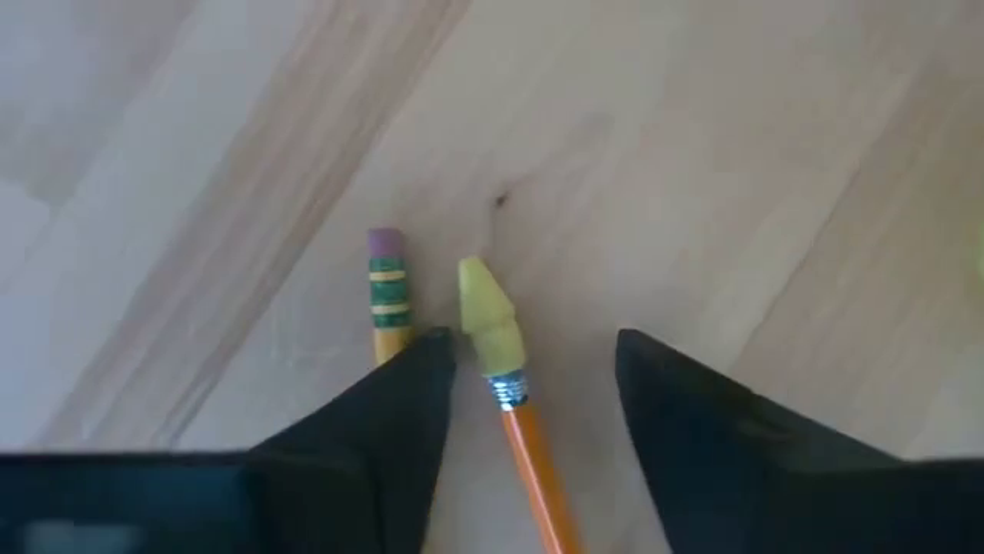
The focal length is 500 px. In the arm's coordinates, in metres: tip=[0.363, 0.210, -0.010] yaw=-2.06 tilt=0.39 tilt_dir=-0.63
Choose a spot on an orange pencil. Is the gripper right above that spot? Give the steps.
Orange pencil: at (489, 325)
Going straight down, the gripper lands at: (539, 360)
Error right in the picture ≈ -0.011 m
Error up in the picture ≈ 0.008 m
Picture right, in the arm's axes = (cos(yaw), sin(yaw)) = (cos(-2.06), sin(-2.06)) = (-0.470, -0.883)
Picture up, in the arm's axes = (-sin(yaw), cos(yaw)) = (0.883, -0.470)
Move = error right × picture right + error up × picture up = -0.011 × (-0.470, -0.883) + 0.008 × (0.883, -0.470) = (0.012, 0.006) m
Goal = tip + move = (0.363, 0.210) + (0.012, 0.006) = (0.375, 0.216) m
Length of the move = √(0.012² + 0.006²) = 0.013 m
Lined up (within 0.02 m)? 0.013 < 0.02, so yes
